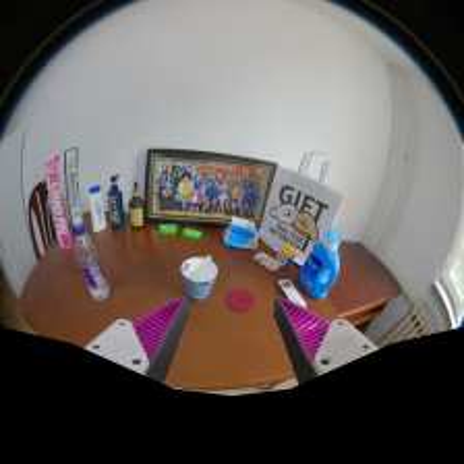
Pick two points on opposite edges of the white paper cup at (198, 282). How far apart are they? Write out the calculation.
Real size ≈ 12.2 cm
Opposite edges: (198, 257), (198, 301)
Size in pixels = 301 - 257 = 44 px
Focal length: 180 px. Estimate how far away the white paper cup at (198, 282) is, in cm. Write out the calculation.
Distance = focal length × real size / size in pixels = 180 × 12.2 / 44 = 49.9 cm
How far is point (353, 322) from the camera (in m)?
0.720
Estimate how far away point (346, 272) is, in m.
0.845
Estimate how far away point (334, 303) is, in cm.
63.6
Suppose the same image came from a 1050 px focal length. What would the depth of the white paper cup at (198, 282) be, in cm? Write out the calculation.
Distance = focal length × real size / size in pixels = 1050 × 12.2 / 44 = 291.1 cm
